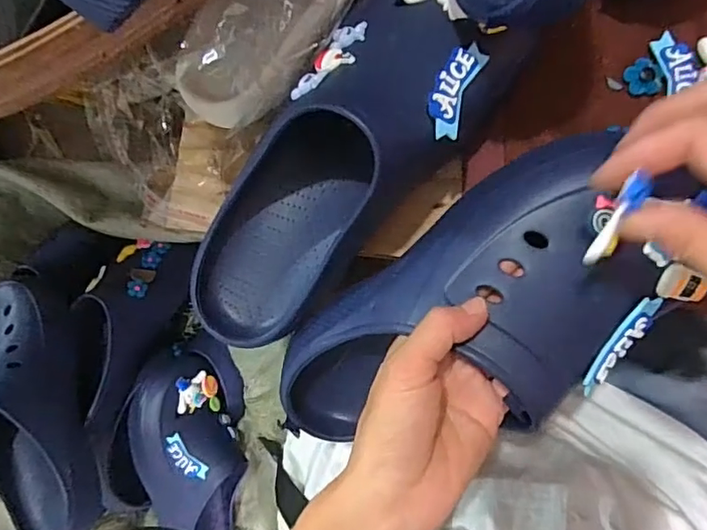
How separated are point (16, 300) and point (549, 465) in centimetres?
62.8

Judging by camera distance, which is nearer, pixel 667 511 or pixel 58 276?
pixel 667 511

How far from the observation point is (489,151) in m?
0.377

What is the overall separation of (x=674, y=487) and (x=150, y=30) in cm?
50.6

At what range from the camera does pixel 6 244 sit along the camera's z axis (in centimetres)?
84.8

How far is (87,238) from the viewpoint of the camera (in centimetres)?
84.3

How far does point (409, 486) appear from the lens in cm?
25.4

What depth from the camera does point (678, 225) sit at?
0.215 metres

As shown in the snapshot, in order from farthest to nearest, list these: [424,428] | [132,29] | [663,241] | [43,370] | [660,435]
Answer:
[43,370] → [660,435] → [132,29] → [424,428] → [663,241]

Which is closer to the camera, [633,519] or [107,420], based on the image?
[633,519]

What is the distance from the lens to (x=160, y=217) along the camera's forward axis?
42.5 cm

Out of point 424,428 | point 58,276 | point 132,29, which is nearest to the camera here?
point 424,428

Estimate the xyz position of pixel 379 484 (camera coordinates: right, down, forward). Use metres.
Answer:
(0.012, 0.099, 0.251)

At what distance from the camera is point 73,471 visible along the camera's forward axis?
65.2 centimetres

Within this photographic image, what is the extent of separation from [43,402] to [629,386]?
63.0 cm

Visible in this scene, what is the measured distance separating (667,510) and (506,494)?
13.4 cm

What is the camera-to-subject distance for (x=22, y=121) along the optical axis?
3.848 feet

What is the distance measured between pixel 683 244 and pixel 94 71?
1.151ft

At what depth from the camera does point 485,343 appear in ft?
0.914

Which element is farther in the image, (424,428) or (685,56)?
(685,56)

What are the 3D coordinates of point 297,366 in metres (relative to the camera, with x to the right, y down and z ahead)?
(-0.035, 0.065, 0.355)

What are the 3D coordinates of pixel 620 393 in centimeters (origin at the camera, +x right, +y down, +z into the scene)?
(22.7, 10.9, 46.1)
